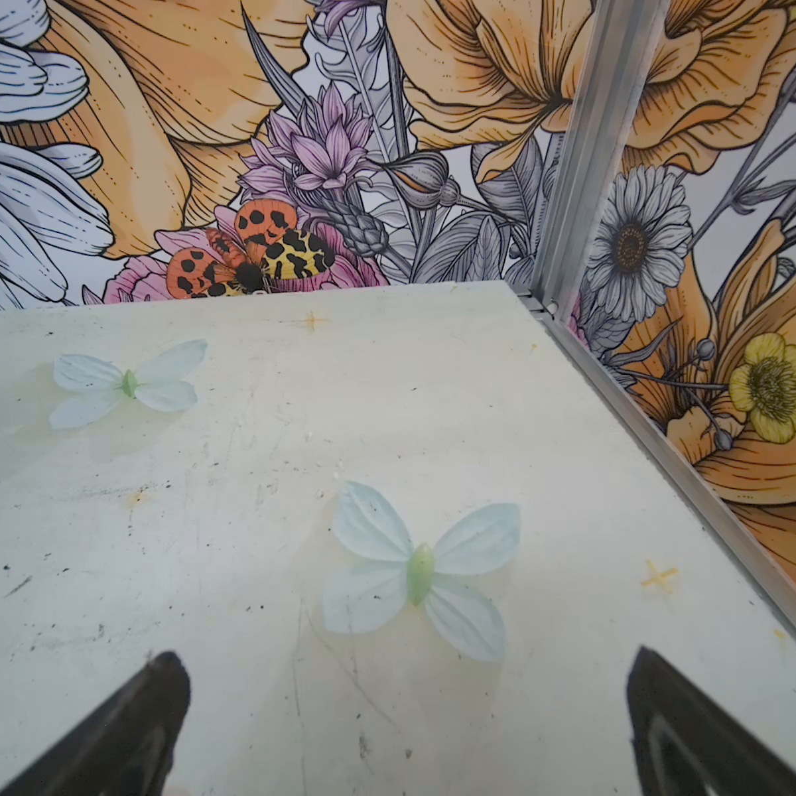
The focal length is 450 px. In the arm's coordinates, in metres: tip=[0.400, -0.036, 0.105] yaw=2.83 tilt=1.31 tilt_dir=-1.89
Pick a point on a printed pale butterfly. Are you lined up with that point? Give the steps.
Printed pale butterfly: at (418, 572)
Where the gripper would land, going straight down: (389, 793)
Error right in the picture ≈ 0.013 m
Error up in the picture ≈ 0.085 m
Picture right, in the arm's axes = (cos(yaw), sin(yaw)) = (cos(2.83), sin(2.83)) = (-0.952, 0.307)
Picture up, in the arm's axes = (-sin(yaw), cos(yaw)) = (-0.307, -0.952)
Move = error right × picture right + error up × picture up = 0.013 × (-0.952, 0.307) + 0.085 × (-0.307, -0.952) = (-0.038, -0.077) m
Target = tip + move = (0.400, -0.036) + (-0.038, -0.077) = (0.362, -0.113) m
Length of the move = √((-0.038)² + (-0.077)²) = 0.086 m
Lined up (within 0.02 m)? 0.086 ≥ 0.02, so no
